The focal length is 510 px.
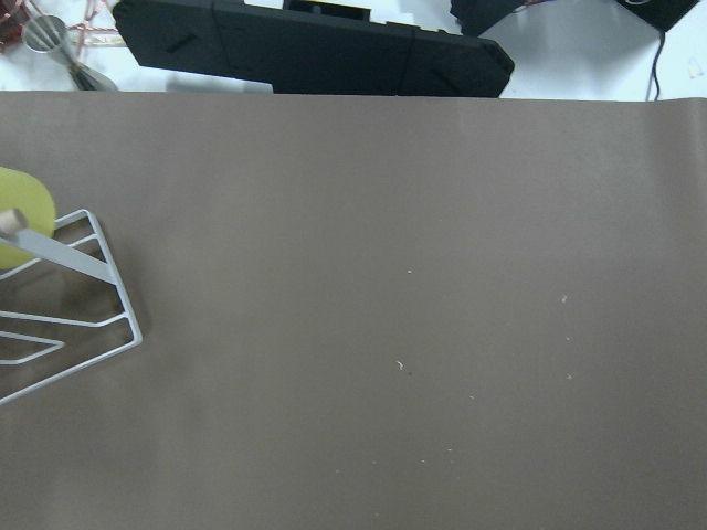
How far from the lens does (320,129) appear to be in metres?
0.496

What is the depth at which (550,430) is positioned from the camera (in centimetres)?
45.6

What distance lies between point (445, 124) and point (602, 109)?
0.162 meters

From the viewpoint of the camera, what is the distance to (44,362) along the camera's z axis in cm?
44.1

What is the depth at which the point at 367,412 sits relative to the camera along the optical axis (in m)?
0.450

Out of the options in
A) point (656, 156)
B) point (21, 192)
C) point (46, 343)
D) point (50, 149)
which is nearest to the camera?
point (21, 192)

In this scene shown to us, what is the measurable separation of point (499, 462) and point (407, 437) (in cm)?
8.4

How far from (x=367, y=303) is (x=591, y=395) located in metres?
0.219

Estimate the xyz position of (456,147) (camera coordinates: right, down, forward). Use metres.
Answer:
(0.100, -0.117, 0.500)

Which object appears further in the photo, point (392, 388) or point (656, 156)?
point (656, 156)

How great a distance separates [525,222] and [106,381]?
1.329 ft

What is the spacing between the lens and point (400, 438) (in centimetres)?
44.8

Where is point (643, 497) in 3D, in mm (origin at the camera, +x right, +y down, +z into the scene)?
(255, 202, 450)

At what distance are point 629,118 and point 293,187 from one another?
1.127 feet

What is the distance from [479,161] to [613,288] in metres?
0.174

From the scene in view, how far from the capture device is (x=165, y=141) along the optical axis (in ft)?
1.591

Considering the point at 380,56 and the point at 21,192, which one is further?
the point at 380,56

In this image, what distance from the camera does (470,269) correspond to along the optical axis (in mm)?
479

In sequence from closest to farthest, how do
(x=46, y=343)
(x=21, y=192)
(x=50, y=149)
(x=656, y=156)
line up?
(x=21, y=192), (x=46, y=343), (x=50, y=149), (x=656, y=156)

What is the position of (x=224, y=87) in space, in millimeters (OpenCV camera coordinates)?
(-150, -209, 596)

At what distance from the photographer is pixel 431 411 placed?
1.488ft

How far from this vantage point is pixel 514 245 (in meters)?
0.486
